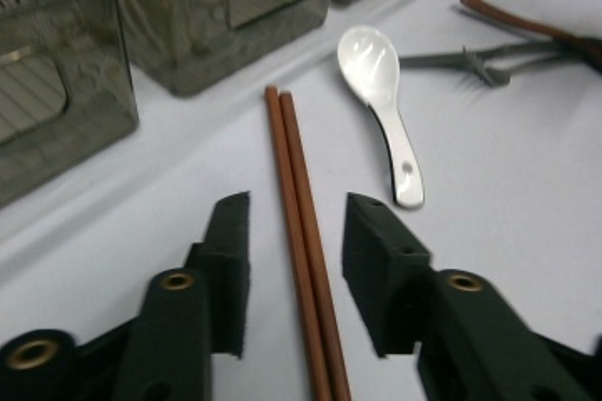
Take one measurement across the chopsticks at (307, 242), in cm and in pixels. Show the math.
Real size ≈ 1.4 cm
Opposite edges: (289, 246), (319, 241)
Apparent size = √((319 - 289)² + (246 - 241)²) = 30 px
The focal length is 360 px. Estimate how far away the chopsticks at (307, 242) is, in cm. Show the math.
Depth = focal length · real size / apparent size = 360 · 1.4 / 30 = 16.8 cm
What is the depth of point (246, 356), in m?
0.137
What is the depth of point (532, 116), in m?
0.252
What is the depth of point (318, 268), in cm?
16.0
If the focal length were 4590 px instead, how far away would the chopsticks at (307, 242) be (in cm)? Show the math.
Depth = focal length · real size / apparent size = 4590 · 1.4 / 30 = 214.2 cm
